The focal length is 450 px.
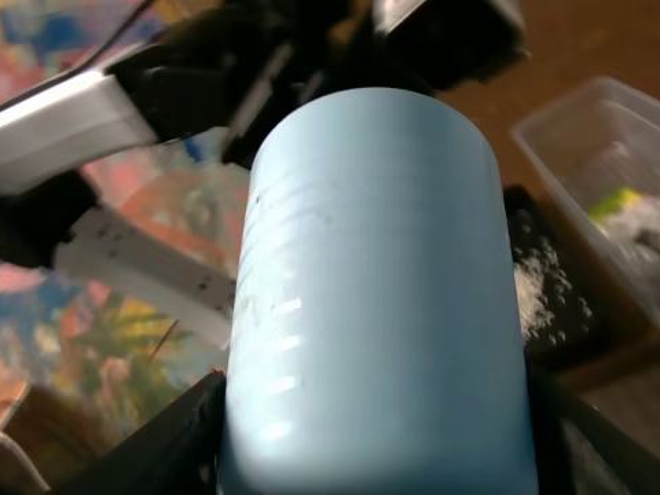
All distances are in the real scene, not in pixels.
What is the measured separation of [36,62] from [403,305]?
3.647 feet

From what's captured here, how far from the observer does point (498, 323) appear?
0.261 ft

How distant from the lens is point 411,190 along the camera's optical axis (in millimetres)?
83

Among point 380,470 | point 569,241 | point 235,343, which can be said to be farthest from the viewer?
point 569,241

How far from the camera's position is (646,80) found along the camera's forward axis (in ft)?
2.047

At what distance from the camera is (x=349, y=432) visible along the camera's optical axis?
0.213 feet

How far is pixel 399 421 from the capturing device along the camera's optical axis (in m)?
0.065

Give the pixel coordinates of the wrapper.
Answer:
(616, 206)

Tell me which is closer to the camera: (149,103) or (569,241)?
(149,103)

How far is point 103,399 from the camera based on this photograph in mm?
1420

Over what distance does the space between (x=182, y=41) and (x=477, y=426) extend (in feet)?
0.851

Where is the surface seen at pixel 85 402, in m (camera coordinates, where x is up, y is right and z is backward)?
(-0.476, -0.747, -1.426)

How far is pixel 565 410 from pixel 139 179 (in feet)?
3.629

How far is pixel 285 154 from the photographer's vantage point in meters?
0.096

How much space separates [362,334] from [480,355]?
21 millimetres

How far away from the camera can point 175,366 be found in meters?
1.352

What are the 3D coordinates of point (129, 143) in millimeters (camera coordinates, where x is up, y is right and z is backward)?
(69, -132, -304)

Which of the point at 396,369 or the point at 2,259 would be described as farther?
the point at 2,259
